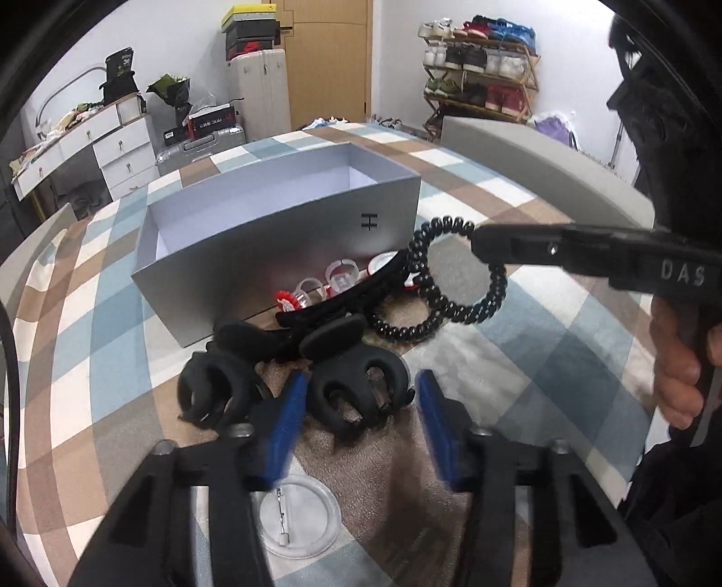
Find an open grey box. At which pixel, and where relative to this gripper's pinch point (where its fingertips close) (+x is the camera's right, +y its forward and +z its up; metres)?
[279, 235], offset (-0.043, 0.008, 0.073)

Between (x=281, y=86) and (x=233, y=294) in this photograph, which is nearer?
(x=233, y=294)

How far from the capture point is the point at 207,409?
4.43 inches

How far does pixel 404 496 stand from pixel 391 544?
24 mm

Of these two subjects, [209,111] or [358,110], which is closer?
[209,111]

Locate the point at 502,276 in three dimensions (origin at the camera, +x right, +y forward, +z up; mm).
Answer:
(67, 120, 15)

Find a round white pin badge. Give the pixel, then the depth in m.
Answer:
(300, 520), 0.092 m

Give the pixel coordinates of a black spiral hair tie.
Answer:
(455, 271)

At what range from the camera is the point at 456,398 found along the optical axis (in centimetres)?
13.4

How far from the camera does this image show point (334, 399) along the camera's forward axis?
13.3 cm

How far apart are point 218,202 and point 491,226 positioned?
193 mm

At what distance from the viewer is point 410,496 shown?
10.2 centimetres

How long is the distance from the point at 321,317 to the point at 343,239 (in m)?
0.054

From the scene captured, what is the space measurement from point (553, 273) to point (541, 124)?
50.97 inches

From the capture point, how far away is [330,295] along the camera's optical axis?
174mm

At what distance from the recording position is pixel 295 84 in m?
1.518

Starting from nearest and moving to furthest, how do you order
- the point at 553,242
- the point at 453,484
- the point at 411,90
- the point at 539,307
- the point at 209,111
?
the point at 453,484 < the point at 553,242 < the point at 539,307 < the point at 209,111 < the point at 411,90

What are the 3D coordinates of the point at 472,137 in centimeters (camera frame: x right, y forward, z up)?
(19.6, 39.6, 30.4)

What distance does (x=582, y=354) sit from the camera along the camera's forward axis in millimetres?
148

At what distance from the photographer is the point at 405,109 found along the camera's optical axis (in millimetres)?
1751
